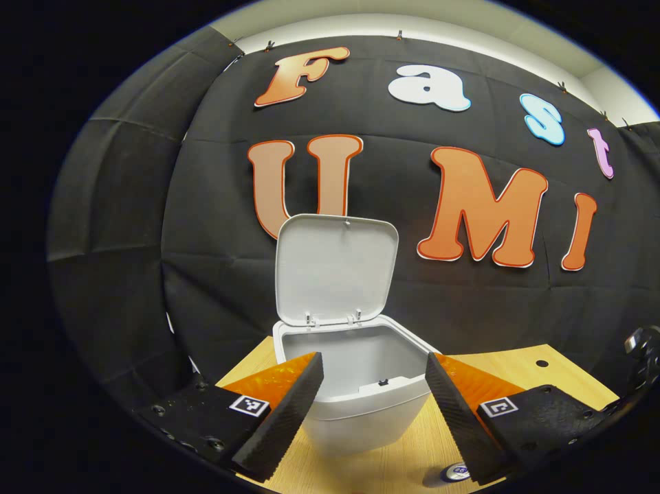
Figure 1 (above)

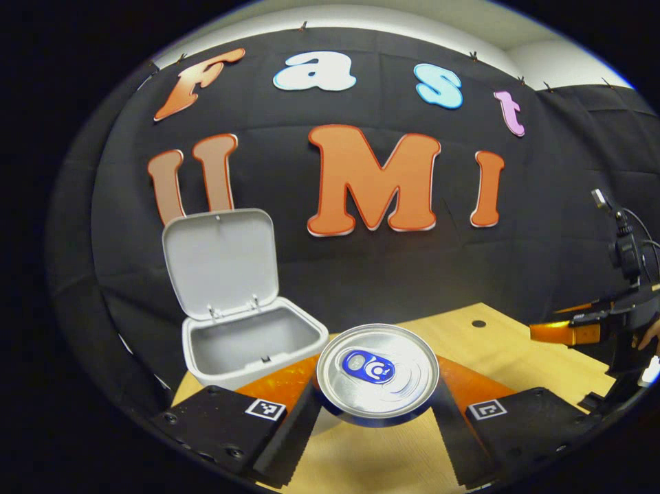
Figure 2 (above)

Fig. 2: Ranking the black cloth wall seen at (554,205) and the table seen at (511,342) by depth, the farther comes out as the black cloth wall.
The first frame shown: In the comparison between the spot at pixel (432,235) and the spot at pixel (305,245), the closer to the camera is the spot at pixel (305,245).
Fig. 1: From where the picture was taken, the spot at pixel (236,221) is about fifty-nine centimetres away.
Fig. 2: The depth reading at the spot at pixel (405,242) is sixty centimetres.
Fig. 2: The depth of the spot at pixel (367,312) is sixty-seven centimetres.
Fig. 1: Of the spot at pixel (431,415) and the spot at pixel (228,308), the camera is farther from the spot at pixel (228,308).
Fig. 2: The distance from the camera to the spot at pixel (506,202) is fifty-nine centimetres.
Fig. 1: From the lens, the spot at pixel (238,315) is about sixty-nine centimetres away.
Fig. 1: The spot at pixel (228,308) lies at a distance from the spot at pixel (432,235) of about sixty-eight centimetres.
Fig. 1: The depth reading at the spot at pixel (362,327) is thirty-nine centimetres.
